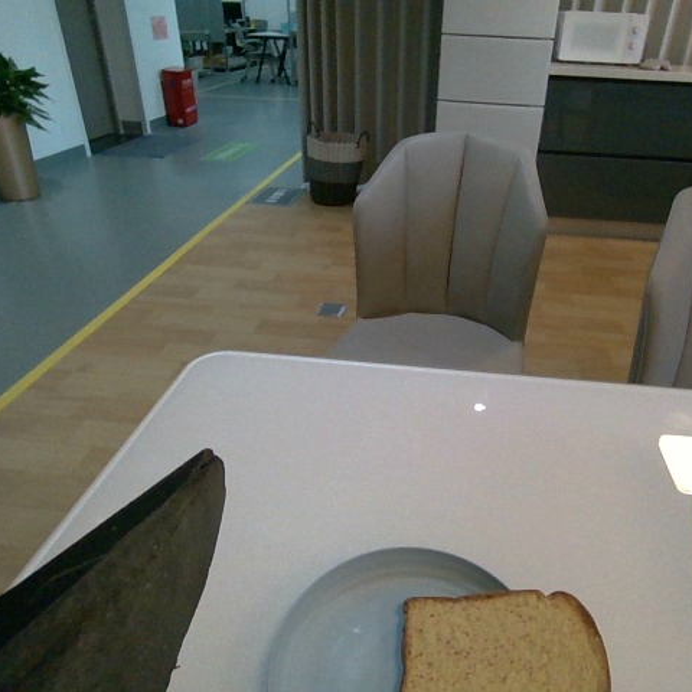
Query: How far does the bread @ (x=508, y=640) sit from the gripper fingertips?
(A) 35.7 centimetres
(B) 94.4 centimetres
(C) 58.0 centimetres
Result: A
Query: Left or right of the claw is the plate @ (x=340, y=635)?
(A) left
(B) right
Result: A
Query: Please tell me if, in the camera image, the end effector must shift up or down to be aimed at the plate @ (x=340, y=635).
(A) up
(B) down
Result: B
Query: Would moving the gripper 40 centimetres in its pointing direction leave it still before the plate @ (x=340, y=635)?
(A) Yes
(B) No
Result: B
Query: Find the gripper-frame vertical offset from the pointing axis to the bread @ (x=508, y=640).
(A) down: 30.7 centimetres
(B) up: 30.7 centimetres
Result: A
